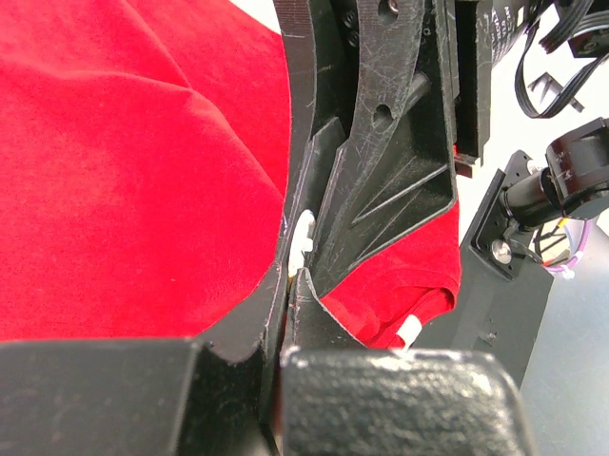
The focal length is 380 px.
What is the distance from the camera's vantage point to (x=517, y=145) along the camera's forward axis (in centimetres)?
54.4

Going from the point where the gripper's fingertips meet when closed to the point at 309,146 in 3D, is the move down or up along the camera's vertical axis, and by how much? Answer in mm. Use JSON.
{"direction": "up", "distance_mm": 54}

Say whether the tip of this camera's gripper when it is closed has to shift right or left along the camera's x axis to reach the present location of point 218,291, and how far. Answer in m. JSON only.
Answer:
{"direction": "left", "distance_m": 0.068}

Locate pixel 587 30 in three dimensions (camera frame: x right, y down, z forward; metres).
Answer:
(0.141, -0.100, 0.183)

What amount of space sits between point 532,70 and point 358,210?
2.222ft

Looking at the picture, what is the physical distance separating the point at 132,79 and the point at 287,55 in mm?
274

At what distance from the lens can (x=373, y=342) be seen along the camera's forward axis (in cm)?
35.1

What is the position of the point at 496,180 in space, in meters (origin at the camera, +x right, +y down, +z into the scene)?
(0.259, -0.070, 0.497)

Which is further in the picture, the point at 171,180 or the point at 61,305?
the point at 171,180

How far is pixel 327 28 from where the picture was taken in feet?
0.479

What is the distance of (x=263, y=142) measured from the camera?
39.3 centimetres

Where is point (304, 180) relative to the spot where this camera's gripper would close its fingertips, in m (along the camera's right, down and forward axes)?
(0.006, -0.039, 0.013)

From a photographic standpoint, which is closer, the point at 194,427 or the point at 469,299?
the point at 194,427

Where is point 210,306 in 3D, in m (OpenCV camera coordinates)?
(-0.078, 0.063, 0.318)

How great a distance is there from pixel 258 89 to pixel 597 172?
354mm

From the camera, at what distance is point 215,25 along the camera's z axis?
0.426 meters

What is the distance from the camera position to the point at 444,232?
431 mm

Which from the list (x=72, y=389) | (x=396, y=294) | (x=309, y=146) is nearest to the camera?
(x=72, y=389)

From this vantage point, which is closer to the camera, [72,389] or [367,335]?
[72,389]

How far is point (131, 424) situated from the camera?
2.9cm

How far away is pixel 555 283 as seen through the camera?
0.475m

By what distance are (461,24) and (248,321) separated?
12.4 centimetres

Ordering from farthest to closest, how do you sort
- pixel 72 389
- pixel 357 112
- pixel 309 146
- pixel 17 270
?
pixel 17 270, pixel 309 146, pixel 357 112, pixel 72 389

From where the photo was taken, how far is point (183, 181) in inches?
13.68

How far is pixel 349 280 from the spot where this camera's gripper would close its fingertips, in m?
0.225

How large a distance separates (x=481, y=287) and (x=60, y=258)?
16.66 inches

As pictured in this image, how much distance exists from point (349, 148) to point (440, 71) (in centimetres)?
4.1
